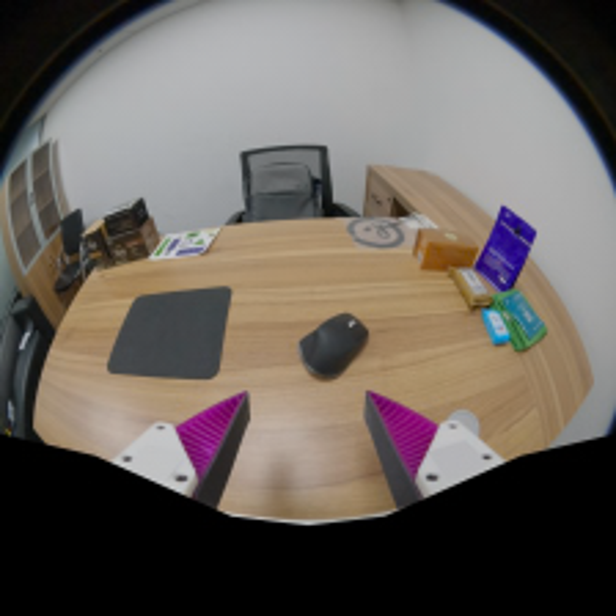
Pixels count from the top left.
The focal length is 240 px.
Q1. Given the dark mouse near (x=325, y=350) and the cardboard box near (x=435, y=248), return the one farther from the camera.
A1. The cardboard box

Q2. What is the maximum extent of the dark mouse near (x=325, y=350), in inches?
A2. Approx. 4.1 in

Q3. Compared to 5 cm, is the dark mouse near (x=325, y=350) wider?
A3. Yes

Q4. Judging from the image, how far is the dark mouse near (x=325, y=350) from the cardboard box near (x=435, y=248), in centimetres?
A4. Approx. 35.1 cm

